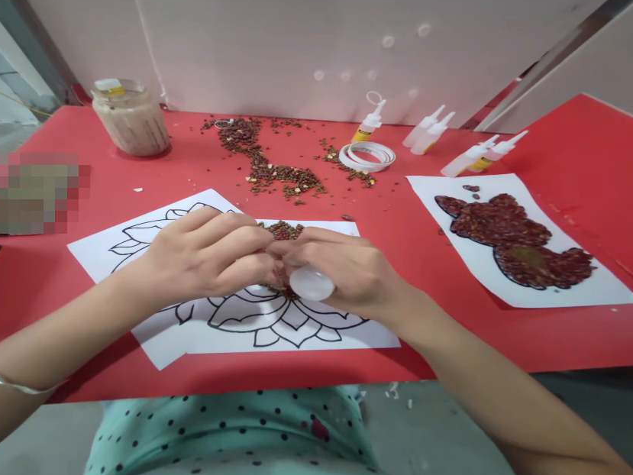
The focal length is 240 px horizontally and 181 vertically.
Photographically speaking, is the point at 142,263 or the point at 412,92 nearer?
the point at 142,263

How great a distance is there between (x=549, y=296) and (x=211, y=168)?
514mm

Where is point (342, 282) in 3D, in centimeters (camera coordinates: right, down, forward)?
(1.4, 3.6, 15.7)

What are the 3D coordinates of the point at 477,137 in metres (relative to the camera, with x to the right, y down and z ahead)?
(0.362, -0.310, 0.636)

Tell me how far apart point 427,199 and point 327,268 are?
356 mm

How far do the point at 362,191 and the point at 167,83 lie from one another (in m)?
0.446

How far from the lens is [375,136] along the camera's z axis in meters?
0.553

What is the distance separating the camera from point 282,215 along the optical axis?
1.103 ft

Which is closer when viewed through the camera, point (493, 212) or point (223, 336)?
point (223, 336)

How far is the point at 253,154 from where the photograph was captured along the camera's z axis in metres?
0.405

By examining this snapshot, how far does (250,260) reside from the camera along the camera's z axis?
128 millimetres

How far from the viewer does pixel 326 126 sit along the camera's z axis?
20.62 inches

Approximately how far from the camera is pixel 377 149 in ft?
1.550

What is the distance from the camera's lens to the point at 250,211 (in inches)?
12.86

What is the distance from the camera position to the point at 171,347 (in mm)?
205

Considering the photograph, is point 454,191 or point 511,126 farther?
point 511,126

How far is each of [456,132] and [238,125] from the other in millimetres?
506

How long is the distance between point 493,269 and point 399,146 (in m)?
0.348

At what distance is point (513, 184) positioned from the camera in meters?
0.517

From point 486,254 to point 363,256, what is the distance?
30.6 centimetres

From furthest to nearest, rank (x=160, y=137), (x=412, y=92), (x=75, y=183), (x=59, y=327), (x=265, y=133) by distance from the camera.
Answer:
(x=412, y=92)
(x=265, y=133)
(x=160, y=137)
(x=75, y=183)
(x=59, y=327)

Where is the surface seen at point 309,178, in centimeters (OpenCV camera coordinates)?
(-1.4, -12.9, 39.5)

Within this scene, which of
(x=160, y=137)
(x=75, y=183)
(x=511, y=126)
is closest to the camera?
(x=75, y=183)
